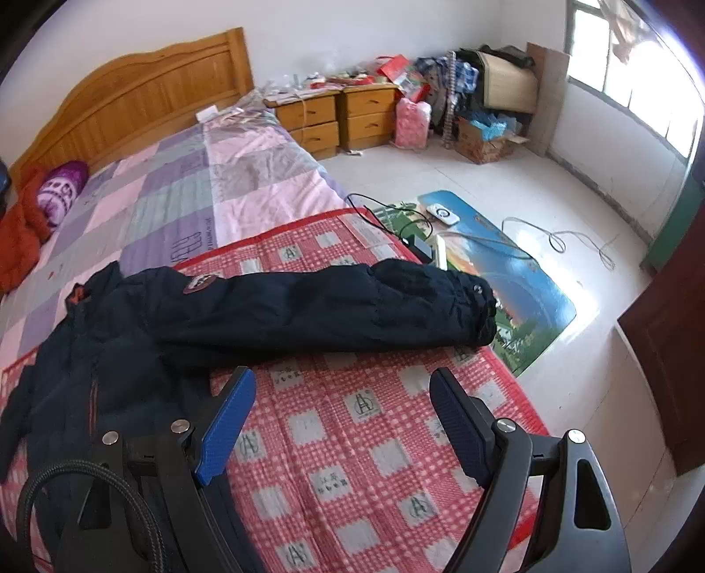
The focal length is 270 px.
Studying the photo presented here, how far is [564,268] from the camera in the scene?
113.4 centimetres

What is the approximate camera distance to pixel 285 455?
0.295 m

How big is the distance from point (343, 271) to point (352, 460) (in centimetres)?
27.4

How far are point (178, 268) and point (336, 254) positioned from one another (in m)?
0.347

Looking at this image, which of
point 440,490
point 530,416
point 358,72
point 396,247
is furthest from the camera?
point 358,72

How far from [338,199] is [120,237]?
0.694 m

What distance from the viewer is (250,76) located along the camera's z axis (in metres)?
1.247

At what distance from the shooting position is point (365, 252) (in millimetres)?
519

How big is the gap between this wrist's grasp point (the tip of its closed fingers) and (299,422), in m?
0.240

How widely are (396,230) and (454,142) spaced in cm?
172.1

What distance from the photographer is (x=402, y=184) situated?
1538 millimetres

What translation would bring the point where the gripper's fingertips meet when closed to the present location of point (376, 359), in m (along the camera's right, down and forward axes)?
(0.043, 0.051, 0.249)

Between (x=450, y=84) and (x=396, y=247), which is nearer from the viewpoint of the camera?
(x=396, y=247)

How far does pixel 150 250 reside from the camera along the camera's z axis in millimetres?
563

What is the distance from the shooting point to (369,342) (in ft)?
1.126

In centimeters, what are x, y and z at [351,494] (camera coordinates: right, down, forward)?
(0.7, 23.6, 26.5)

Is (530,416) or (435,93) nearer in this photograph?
(530,416)

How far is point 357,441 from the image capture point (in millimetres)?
310

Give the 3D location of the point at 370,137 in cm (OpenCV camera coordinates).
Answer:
(17.9, -117.1, 175.6)

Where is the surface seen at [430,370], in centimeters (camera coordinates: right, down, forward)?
(12.1, 10.3, 36.7)

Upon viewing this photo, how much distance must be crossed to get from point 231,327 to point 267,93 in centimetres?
173.4

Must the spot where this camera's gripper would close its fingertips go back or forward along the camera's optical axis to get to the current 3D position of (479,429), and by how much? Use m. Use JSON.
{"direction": "back", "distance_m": 0.057}

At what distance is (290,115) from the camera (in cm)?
135.1

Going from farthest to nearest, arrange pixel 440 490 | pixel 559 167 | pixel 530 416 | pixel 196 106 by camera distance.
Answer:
pixel 559 167, pixel 196 106, pixel 530 416, pixel 440 490

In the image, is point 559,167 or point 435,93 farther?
point 559,167

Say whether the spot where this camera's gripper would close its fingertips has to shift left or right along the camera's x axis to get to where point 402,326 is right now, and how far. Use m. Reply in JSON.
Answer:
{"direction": "right", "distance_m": 0.074}

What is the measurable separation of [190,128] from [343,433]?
1.848m
